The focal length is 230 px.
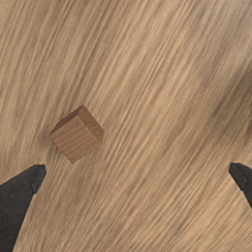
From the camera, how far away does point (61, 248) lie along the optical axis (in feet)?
0.745

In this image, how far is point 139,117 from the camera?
0.170 metres

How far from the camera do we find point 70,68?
0.509ft

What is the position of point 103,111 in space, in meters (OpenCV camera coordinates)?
(-0.017, -0.011, 0.167)

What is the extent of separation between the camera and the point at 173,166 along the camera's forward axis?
186 millimetres

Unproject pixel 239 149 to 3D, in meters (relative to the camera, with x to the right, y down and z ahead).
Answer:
(0.099, 0.021, 0.182)

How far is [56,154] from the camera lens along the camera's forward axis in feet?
0.593

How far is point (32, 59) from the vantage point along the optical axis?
5.98 inches

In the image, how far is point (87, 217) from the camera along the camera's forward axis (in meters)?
0.207

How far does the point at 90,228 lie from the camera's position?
213 mm

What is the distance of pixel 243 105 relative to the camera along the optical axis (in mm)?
167
